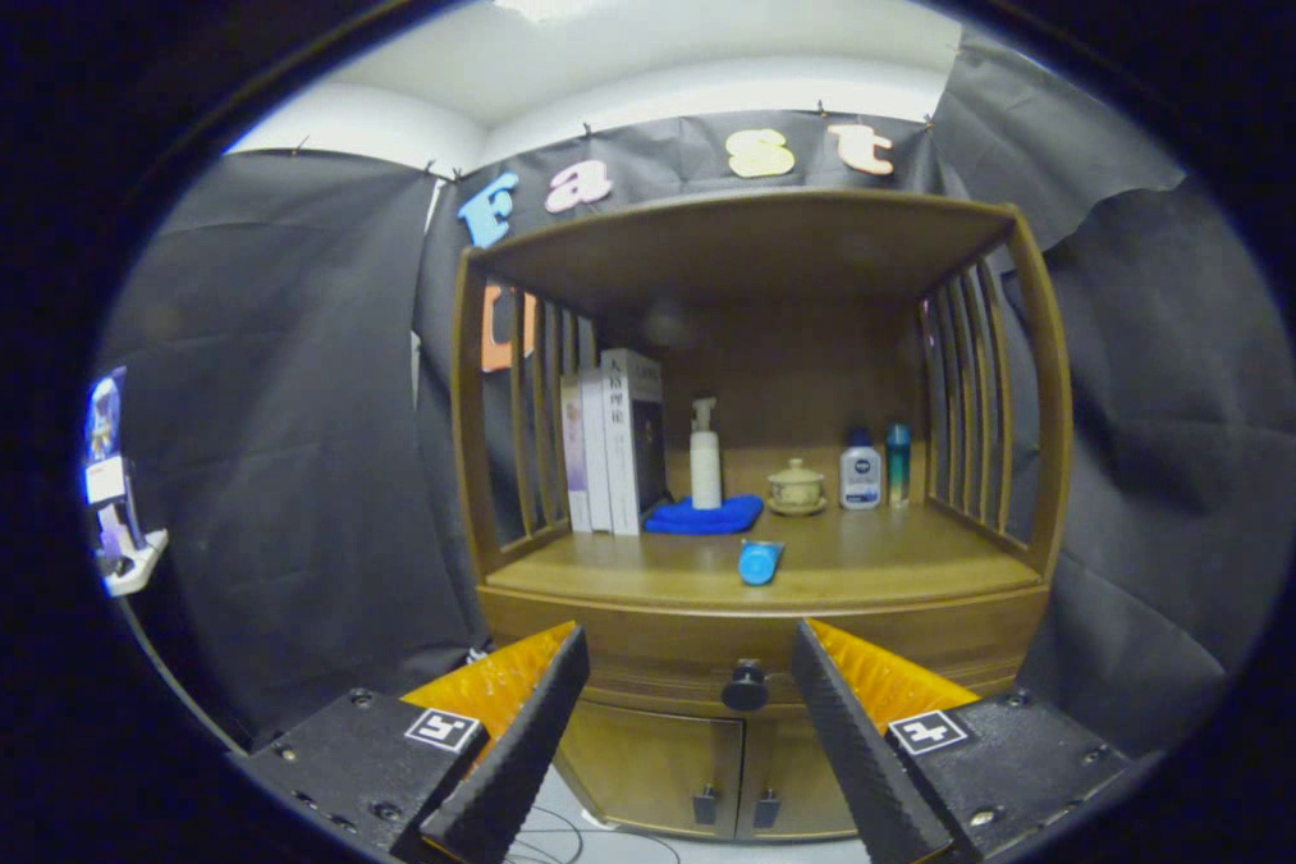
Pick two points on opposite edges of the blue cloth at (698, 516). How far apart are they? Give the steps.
Actual size ≈ 15.3 cm
Edge pixels: (644, 521), (760, 512)
Size in the image = sqrt((760 - 644)^2 + (521 - 512)^2) = 116 px
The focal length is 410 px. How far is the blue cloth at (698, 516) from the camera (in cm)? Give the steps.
Distance from the camera = focal length * actual size / size in the image = 410 * 15.3 / 116 = 54.1 cm
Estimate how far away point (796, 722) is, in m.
0.29
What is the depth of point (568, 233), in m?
0.31
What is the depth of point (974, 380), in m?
0.39
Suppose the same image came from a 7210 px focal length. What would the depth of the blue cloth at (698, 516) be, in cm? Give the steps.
Distance from the camera = focal length * actual size / size in the image = 7210 * 15.3 / 116 = 951.0 cm
